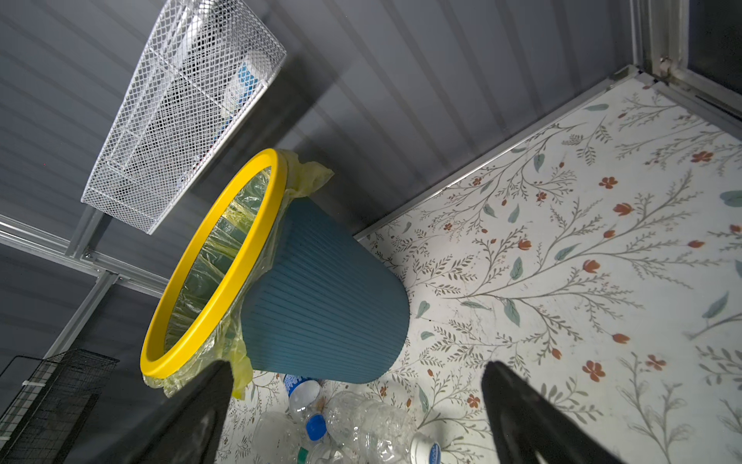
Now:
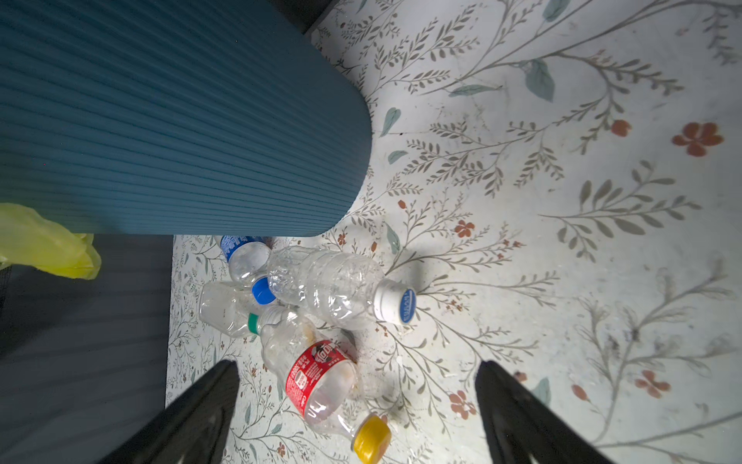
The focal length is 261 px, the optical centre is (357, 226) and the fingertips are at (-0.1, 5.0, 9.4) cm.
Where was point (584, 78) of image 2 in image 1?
[534, 318]
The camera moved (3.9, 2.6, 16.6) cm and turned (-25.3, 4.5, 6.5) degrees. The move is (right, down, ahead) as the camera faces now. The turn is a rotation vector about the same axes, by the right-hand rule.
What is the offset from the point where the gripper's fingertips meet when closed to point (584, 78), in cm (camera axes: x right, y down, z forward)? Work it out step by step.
Match in image 1: (534, 318)
Lens distortion: small, but non-square pixels can throw off triangulation
Depth ≈ 17.2 cm
Right of the camera ≈ 15.0 cm
Down from the camera ≈ -9.2 cm
Offset = (right, down, depth) - fingertips = (15.0, -9.2, 17.2) - (-0.1, 5.0, 9.4) = (15.1, -14.2, 7.8) cm
Between the fingers? no
